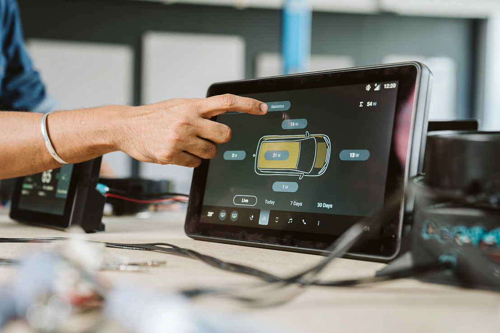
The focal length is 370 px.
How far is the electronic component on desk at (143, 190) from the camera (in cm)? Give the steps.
Edge pixels: (98, 182), (172, 182)
Physical span ≈ 19.3 cm
Apparent span = 172 − 98 = 74 px
Depth = focal length × physical span / apparent span = 370 × 19.3 / 74 = 96.5 cm
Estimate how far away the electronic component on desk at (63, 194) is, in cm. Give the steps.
Edge pixels: (11, 199), (105, 199)
Physical span ≈ 17.9 cm
Apparent span = 105 − 11 = 94 px
Depth = focal length × physical span / apparent span = 370 × 17.9 / 94 = 70.5 cm
